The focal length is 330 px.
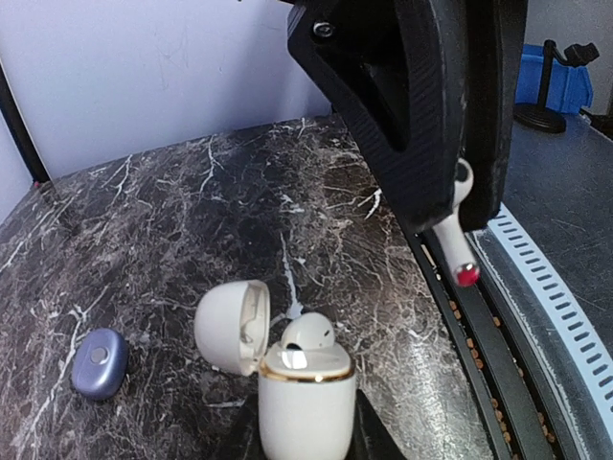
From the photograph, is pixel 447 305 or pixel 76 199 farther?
pixel 76 199

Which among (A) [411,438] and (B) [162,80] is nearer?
(A) [411,438]

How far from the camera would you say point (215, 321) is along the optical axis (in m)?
0.064

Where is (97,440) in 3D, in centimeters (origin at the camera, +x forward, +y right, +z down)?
(18.0, -15.2, 15.7)

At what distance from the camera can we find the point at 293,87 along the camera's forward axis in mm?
604

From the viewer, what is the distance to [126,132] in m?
0.628

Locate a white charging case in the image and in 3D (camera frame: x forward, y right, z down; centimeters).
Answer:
(306, 407), at (5.8, 0.2, 3.4)

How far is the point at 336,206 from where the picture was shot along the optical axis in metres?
0.355

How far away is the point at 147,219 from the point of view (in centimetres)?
39.0

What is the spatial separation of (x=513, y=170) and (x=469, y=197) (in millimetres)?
386

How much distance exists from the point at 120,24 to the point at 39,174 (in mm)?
425

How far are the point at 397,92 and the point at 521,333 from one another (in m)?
0.217

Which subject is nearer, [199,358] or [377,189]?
[199,358]

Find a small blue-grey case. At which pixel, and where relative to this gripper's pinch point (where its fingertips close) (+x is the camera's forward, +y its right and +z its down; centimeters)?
[98,362], offset (11.4, -15.6, 4.6)

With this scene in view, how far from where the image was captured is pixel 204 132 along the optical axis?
64.9 cm

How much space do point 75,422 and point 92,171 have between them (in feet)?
1.703

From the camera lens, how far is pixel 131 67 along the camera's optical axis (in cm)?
54.1

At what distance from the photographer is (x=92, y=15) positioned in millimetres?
457

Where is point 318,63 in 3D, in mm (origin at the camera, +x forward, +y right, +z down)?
(91, 6, -51)
